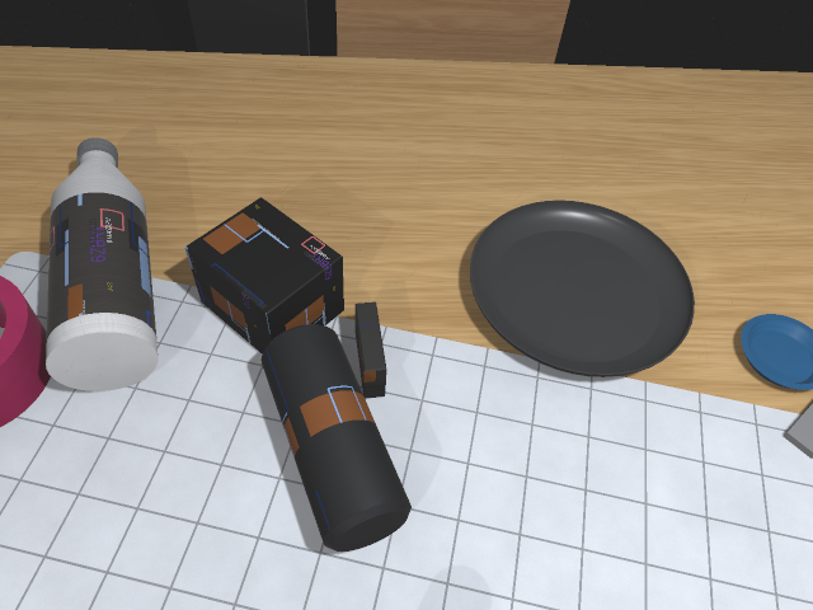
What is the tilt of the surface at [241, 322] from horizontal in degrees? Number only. 90
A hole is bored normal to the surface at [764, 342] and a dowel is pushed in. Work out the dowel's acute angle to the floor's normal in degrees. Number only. 0
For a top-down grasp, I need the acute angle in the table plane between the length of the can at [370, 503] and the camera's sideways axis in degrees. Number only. 67
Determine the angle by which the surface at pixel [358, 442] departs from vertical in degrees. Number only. 70
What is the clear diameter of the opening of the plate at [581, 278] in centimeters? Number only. 16.7
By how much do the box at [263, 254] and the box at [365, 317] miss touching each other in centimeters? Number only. 2.0
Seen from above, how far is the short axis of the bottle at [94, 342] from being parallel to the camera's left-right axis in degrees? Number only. 21
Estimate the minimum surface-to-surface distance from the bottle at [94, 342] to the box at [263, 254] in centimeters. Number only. 2.8
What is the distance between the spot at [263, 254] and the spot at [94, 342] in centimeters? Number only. 11.7
